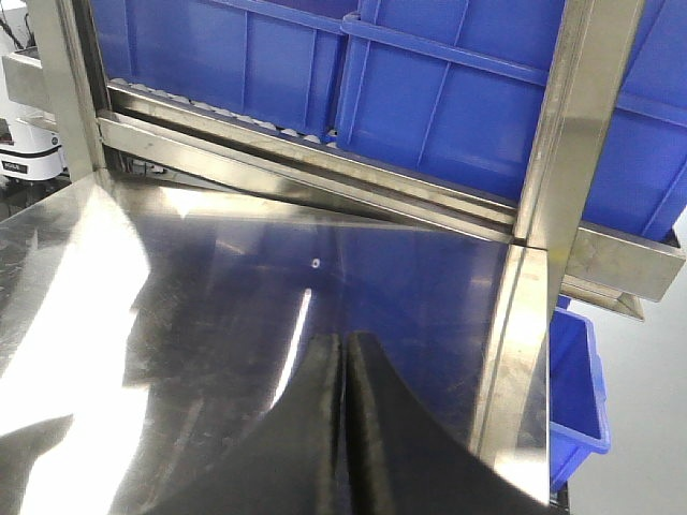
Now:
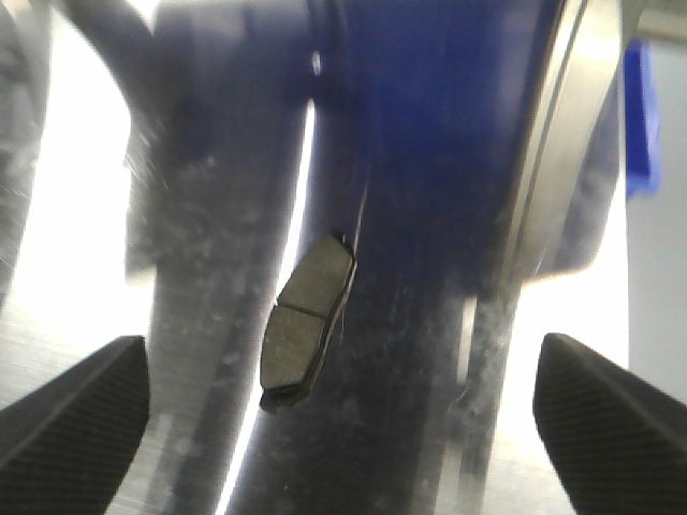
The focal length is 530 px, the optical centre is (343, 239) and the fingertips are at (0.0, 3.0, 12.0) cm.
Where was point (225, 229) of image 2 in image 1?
[228, 368]
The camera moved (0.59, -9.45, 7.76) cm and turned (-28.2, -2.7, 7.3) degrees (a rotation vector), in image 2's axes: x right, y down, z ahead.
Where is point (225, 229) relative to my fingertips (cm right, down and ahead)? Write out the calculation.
Same point in image 1: (228, 368)
Lens distortion: small
Corrected for the turn = (228, 368) rotated by (28.2, 2.7, -7.3) degrees = (255, 115)
Parallax in y = 115 − 229 = -114 px
Pixels from centre = 115 − 239 = -124 px
Depth = (focal length × move down − pixels from centre × move ahead) ÷ parallax = (530 × (-9.45) − (-124) × 7.76) ÷ (-114) = (-5008.5 − (-962.24)) ÷ (-114) = -4046.26 ÷ (-114) = 35.5 cm
Right of the camera = (x − centre x) × depth ÷ focal length = (225 − 343) × 35.5 ÷ 530 = -7.9 cm
Down from the camera = (y − centre y) × depth ÷ focal length = (229 − 239) × 35.5 ÷ 530 = -0.7 cm
From the fingertips = (right, down, depth) − fingertips = (-7.9, -0.7, 35.5) − (0.0, 3.0, 12.0) = (-7.9, -3.7, 23.5) cm
Between the fingers? no
